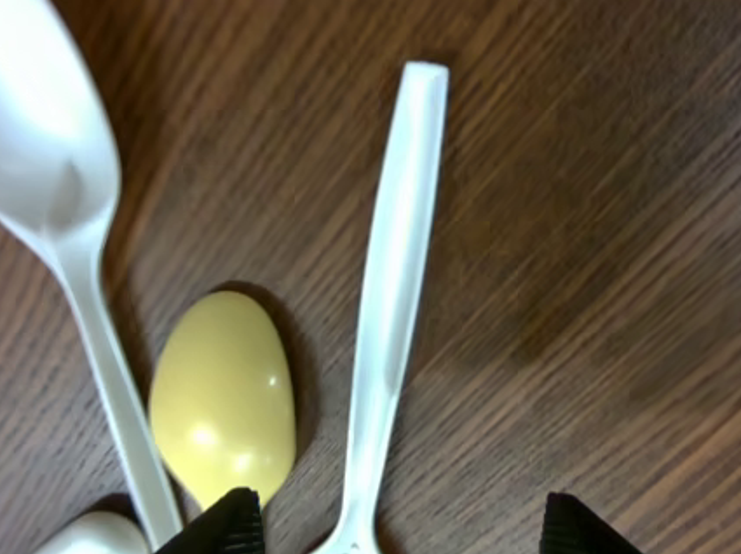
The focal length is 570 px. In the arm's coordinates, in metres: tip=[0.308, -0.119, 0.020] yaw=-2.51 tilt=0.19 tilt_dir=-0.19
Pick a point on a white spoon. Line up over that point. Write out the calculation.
White spoon: at (0, 79)
Spot straight below the gripper: (420, 425)
Offset right in the image ≈ -0.080 m
Offset up in the image ≈ 0.072 m
Image right, in the arm's axes = (cos(yaw), sin(yaw)) = (cos(-2.51), sin(-2.51)) = (-0.807, -0.590)
Image up, in the arm's axes = (-sin(yaw), cos(yaw)) = (0.590, -0.807)
Move = offset right × image right + offset up × image up = -0.080 × (-0.807, -0.590) + 0.072 × (0.590, -0.807) = (0.107, -0.011) m
Target = tip + move = (0.308, -0.119) + (0.107, -0.011) = (0.415, -0.130) m
Length of the move = √(0.107² + (-0.011)²) = 0.108 m
Lined up before moving (within 0.02 m)? 0.108 ≥ 0.02, so no
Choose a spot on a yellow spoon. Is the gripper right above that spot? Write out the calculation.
Yellow spoon: at (222, 396)
Spot straight below the gripper: (420, 425)
Offset right in the image ≈ -0.041 m
Offset up in the image ≈ 0.010 m
Image right, in the arm's axes = (cos(yaw), sin(yaw)) = (cos(-2.51), sin(-2.51)) = (-0.807, -0.590)
Image up, in the arm's axes = (-sin(yaw), cos(yaw)) = (0.590, -0.807)
Move = offset right × image right + offset up × image up = -0.041 × (-0.807, -0.590) + 0.010 × (0.590, -0.807) = (0.039, 0.016) m
Target = tip + move = (0.308, -0.119) + (0.039, 0.016) = (0.347, -0.103) m
Length of the move = √(0.039² + 0.016²) = 0.042 m
Lined up (within 0.02 m)? 0.042 ≥ 0.02, so no
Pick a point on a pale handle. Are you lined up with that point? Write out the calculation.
Pale handle: at (149, 483)
Spot straight below the gripper: (420, 425)
Offset right in the image ≈ -0.068 m
Offset up in the image ≈ -0.021 m
Image right, in the arm's axes = (cos(yaw), sin(yaw)) = (cos(-2.51), sin(-2.51)) = (-0.807, -0.590)
Image up, in the arm's axes = (-sin(yaw), cos(yaw)) = (0.590, -0.807)
Move = offset right × image right + offset up × image up = -0.068 × (-0.807, -0.590) + (-0.021) × (0.590, -0.807) = (0.042, 0.057) m
Target = tip + move = (0.308, -0.119) + (0.042, 0.057) = (0.350, -0.062) m
Length of the move = √(0.042² + 0.057²) = 0.071 m
Lined up (within 0.02 m)? 0.071 ≥ 0.02, so no
